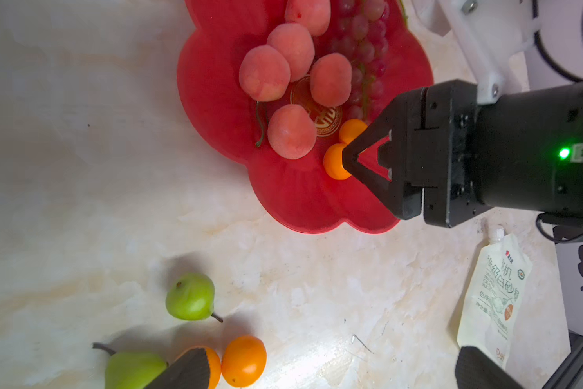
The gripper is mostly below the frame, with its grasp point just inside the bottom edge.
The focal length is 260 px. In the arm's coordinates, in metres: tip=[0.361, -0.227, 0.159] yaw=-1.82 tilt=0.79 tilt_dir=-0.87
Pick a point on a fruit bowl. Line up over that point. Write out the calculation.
Fruit bowl: at (311, 202)
Where the gripper would land: (238, 305)
Offset right in the image ≈ 0.051 m
Offset up in the image ≈ 0.080 m
Image right, in the arm's axes = (cos(yaw), sin(yaw)) = (cos(-1.82), sin(-1.82)) = (-0.247, -0.969)
Image up, in the arm's axes = (-sin(yaw), cos(yaw)) = (0.969, -0.247)
Move = offset right × image right + offset up × image up = 0.051 × (-0.247, -0.969) + 0.080 × (0.969, -0.247) = (0.065, -0.069) m
Goal = tip + move = (0.361, -0.227) + (0.065, -0.069) = (0.426, -0.296) m
Length of the move = √(0.065² + (-0.069)²) = 0.095 m
Lined up already (within 0.02 m)? 0.095 ≥ 0.02, so no
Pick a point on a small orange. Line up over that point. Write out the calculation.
Small orange: at (244, 360)
Where the gripper would land: (238, 305)
Offset right in the image ≈ 0.000 m
Offset up in the image ≈ -0.033 m
Image right, in the arm's axes = (cos(yaw), sin(yaw)) = (cos(-1.82), sin(-1.82)) = (-0.247, -0.969)
Image up, in the arm's axes = (-sin(yaw), cos(yaw)) = (0.969, -0.247)
Move = offset right × image right + offset up × image up = 0.000 × (-0.247, -0.969) + (-0.033) × (0.969, -0.247) = (-0.032, 0.008) m
Goal = tip + move = (0.361, -0.227) + (-0.032, 0.008) = (0.329, -0.219) m
Length of the move = √((-0.032)² + 0.008²) = 0.033 m
Lined up already (within 0.02 m)? 0.033 ≥ 0.02, so no
